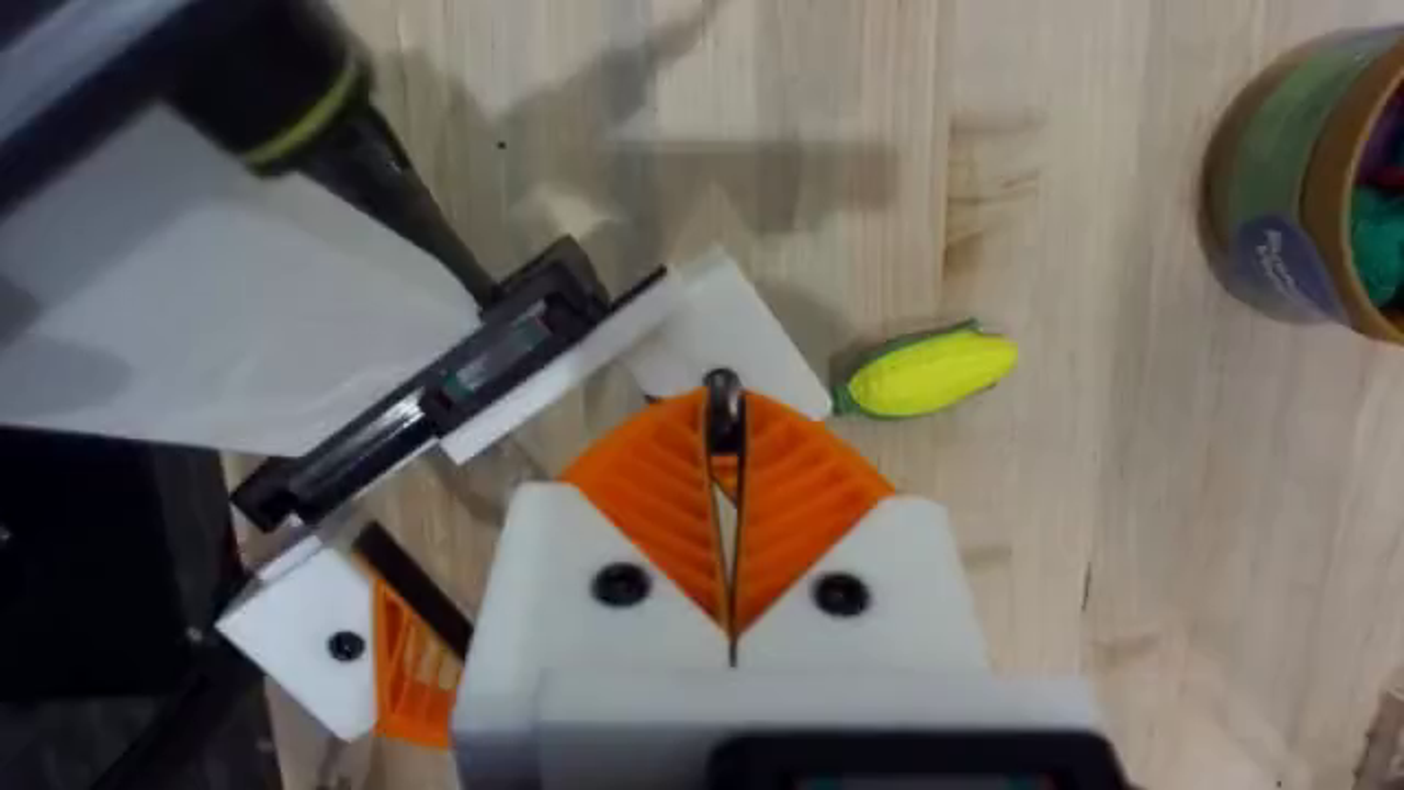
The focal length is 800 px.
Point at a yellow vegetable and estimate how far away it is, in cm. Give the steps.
Pixel: (929, 367)
Endpoints: (915, 334), (933, 411)
Span in the image = √((933 − 915)² + (411 − 334)²) = 79 px
Real span ≈ 3.8 cm
Distance = focal length × real span / span in the image = 800 × 3.8 / 79 = 38.5 cm
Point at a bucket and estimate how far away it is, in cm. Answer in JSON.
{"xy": [1317, 178], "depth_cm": 31.2}
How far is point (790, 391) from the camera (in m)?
0.219
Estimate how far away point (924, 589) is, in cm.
12.7
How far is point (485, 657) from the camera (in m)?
0.112
